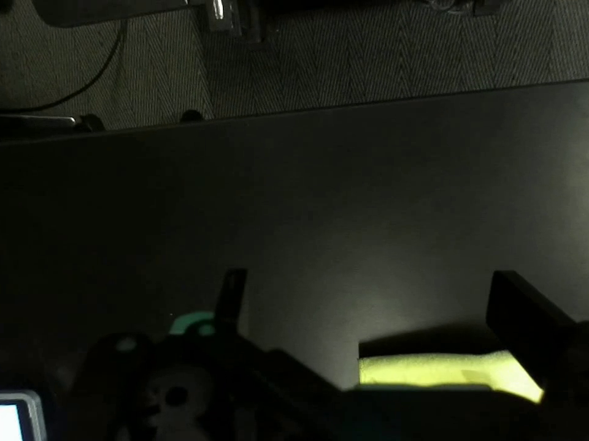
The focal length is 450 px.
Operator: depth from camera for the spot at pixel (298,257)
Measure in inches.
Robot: 19.4
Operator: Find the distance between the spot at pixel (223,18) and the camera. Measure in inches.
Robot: 13.5
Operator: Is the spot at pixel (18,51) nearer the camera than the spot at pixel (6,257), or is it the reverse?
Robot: spot at pixel (6,257)
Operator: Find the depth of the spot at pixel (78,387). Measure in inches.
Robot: 3.6
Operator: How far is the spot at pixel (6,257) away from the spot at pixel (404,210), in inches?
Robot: 19.0
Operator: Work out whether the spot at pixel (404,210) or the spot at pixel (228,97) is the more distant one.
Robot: spot at pixel (228,97)
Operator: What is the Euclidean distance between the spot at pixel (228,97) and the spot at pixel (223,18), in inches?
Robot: 34.5
